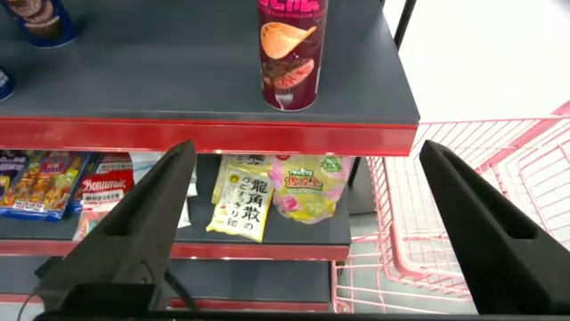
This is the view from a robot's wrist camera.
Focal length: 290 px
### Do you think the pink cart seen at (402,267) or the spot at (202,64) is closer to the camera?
the spot at (202,64)

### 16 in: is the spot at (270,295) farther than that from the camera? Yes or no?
yes

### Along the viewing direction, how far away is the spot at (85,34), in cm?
roughly 42.9 cm

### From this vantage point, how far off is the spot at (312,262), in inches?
roughly 40.7 in

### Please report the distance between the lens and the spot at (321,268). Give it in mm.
roughly 1024 mm

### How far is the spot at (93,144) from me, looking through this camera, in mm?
roughly 337 mm

